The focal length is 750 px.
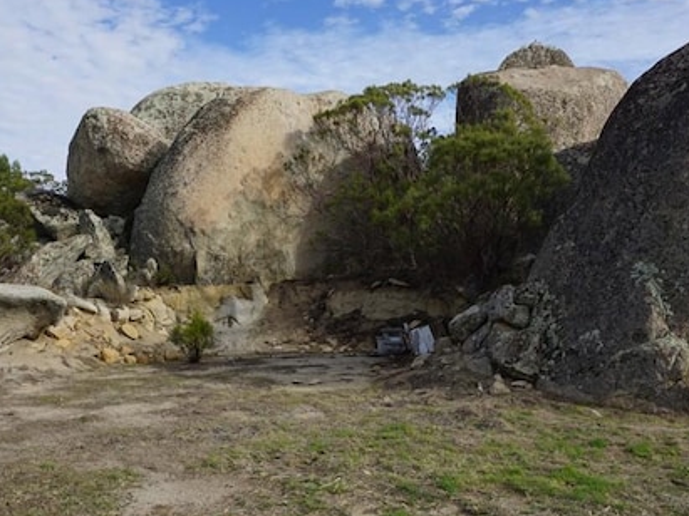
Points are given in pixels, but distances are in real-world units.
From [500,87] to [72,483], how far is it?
411 inches

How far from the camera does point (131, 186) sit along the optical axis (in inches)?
643

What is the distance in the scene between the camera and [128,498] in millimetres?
4483

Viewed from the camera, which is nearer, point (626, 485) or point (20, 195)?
point (626, 485)

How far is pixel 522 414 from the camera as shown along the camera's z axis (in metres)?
6.61

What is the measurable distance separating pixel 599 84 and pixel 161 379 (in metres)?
9.87

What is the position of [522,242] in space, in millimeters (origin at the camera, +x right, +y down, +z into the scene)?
(2714, -247, 11619)

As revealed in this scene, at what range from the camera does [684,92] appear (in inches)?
317

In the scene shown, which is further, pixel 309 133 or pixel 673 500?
pixel 309 133

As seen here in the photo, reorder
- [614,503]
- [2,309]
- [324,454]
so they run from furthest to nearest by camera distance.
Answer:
[2,309] → [324,454] → [614,503]

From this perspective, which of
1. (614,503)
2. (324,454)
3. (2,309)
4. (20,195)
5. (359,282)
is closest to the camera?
(614,503)

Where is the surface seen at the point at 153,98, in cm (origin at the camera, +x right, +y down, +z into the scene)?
(-483, -405, 1866)

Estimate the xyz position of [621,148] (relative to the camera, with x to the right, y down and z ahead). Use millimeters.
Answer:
(3019, -1204, 8332)

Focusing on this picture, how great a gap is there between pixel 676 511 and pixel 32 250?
43.7 ft

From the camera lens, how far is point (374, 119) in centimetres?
1442

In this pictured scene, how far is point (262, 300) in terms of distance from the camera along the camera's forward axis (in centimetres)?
1355

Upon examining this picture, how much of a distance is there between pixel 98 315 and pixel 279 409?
18.8ft

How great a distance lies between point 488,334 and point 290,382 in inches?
91.7

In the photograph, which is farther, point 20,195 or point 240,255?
point 20,195

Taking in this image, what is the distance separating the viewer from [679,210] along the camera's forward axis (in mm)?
7465

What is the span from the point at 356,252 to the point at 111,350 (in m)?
5.04

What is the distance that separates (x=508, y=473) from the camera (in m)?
4.83

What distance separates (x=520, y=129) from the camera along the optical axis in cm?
1209
